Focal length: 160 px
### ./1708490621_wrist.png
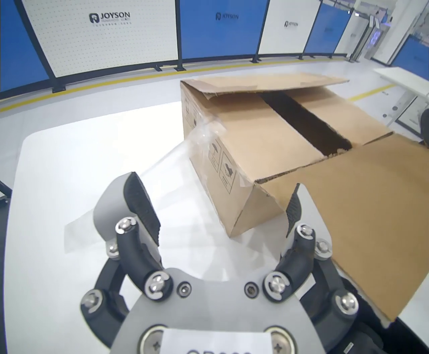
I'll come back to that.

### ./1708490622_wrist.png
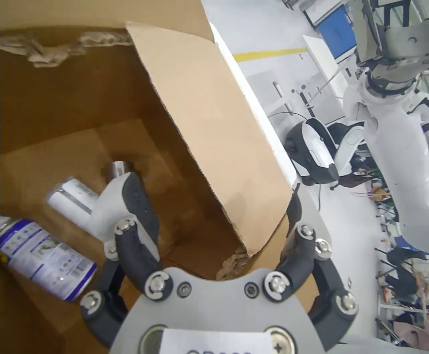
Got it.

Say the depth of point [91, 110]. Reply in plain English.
190 millimeters or so.

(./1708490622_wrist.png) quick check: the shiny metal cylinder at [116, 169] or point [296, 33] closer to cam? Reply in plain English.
The shiny metal cylinder at [116, 169].

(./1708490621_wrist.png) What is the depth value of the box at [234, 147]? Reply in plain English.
About 180 millimeters from the camera.

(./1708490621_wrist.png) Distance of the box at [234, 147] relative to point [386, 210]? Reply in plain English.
Best guess: 165 millimeters.

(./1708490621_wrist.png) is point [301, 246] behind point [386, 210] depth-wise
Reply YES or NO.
NO

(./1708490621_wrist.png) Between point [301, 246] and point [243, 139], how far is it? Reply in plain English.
138 millimeters

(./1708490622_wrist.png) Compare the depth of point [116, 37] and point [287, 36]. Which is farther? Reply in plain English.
point [287, 36]

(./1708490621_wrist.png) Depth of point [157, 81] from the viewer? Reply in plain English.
Looks like 1985 millimeters.

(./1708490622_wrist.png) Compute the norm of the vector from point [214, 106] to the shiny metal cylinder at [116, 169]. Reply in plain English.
Looks like 152 millimeters.

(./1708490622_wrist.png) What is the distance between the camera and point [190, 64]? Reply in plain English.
Around 160 millimeters.

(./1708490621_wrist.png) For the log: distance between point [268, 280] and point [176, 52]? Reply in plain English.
About 2746 millimeters.

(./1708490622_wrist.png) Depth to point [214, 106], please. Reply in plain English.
Somewhere near 166 millimeters.

